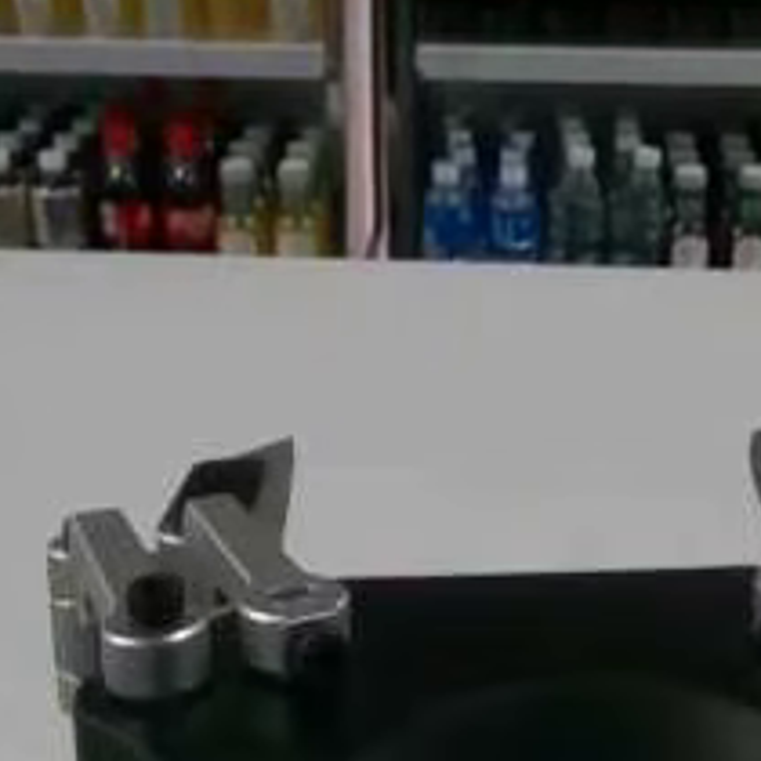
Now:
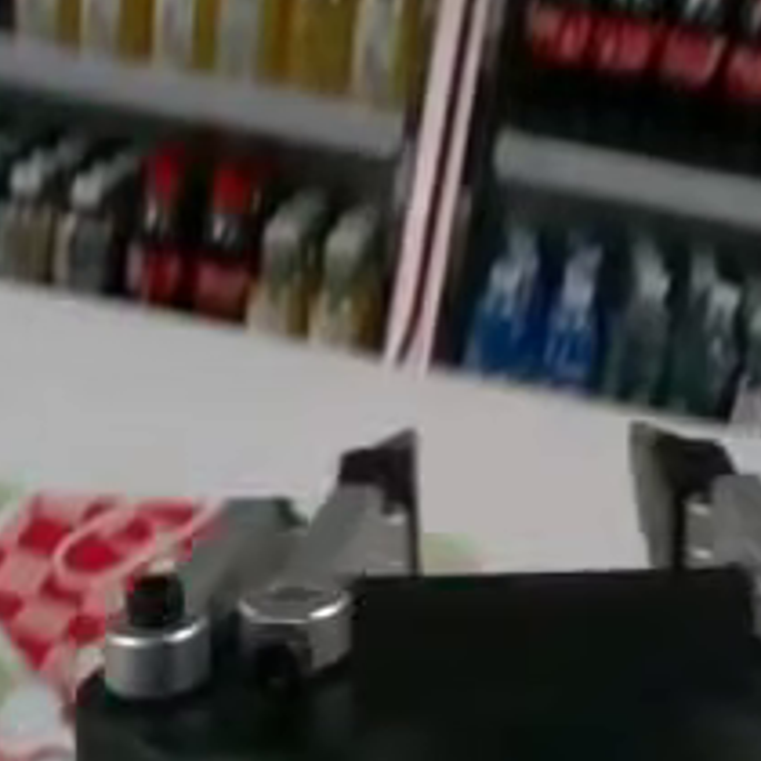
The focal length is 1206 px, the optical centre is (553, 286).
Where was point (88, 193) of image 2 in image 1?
[54, 162]
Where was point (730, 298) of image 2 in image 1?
[653, 157]
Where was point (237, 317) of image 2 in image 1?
[209, 249]
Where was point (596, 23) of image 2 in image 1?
out of view
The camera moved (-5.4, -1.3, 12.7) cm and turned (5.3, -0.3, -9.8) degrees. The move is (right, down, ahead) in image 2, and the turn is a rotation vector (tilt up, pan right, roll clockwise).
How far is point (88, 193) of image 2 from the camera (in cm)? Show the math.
Same point in image 1: (54, 162)
Lens distortion: small
Corrected for the turn = (54, 162) rotated by (-5.3, 0.3, 9.8) degrees = (84, 192)
Disparity in x = 84 - 88 = -4 px, too small to triangulate
Depth: about 134.6 cm
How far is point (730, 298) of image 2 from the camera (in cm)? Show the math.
Same point in image 1: (653, 157)
Lens distortion: small
Corrected for the turn = (653, 157) rotated by (-5.3, 0.3, 9.8) degrees = (670, 288)
Disparity in x = 670 - 730 = -60 px
Pixels from centre = 670 - 553 = 117 px
Depth = (focal length * move right - pixels from centre * move ahead) / disparity = (1206 * (-5.4) - 117 * 12.7) / (-60) = (-6512.4 - 1485.9) / (-60) = -7998.3 / (-60) = 133.3 cm
